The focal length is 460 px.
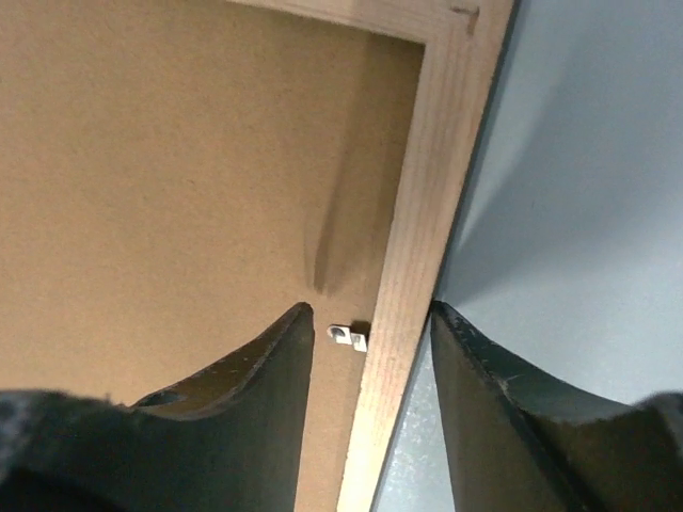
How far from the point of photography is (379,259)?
14.3cm

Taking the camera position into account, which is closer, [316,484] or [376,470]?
[376,470]

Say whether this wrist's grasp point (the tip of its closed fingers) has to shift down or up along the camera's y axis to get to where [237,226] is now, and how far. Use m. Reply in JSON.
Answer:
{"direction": "up", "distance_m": 0.028}

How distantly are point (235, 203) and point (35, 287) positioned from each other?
13.9 cm

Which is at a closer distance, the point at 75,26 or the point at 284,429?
the point at 284,429

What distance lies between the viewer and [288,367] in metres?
0.10

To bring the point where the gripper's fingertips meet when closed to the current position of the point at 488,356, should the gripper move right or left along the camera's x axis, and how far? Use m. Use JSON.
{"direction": "right", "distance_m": 0.021}

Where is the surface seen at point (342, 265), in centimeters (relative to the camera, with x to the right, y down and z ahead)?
(0.0, 0.3, 14.9)

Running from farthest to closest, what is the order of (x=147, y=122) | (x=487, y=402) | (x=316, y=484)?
(x=316, y=484), (x=147, y=122), (x=487, y=402)

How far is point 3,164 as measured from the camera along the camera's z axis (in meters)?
0.19

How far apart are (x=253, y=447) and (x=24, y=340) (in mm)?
251

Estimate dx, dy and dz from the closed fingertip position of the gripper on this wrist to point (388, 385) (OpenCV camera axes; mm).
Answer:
(7, 29, 14)

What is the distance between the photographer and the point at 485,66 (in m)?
0.10

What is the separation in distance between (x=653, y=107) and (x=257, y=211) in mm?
113

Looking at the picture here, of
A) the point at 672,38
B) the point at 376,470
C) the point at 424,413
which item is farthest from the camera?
the point at 376,470

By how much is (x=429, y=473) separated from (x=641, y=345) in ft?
0.36

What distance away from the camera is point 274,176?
0.14 meters

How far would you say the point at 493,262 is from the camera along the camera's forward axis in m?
0.13

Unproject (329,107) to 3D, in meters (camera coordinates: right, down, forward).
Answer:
(-0.003, -0.040, 0.123)

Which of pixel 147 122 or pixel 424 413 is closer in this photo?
pixel 147 122

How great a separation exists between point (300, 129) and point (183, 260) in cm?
7.9

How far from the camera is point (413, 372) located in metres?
0.16

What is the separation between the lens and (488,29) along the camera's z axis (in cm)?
9.8

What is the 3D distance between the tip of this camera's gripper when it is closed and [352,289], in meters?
0.01

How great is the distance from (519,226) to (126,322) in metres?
0.18

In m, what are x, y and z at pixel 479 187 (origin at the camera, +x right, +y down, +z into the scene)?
(0.038, -0.019, 0.123)

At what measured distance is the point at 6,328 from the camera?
26.5 cm
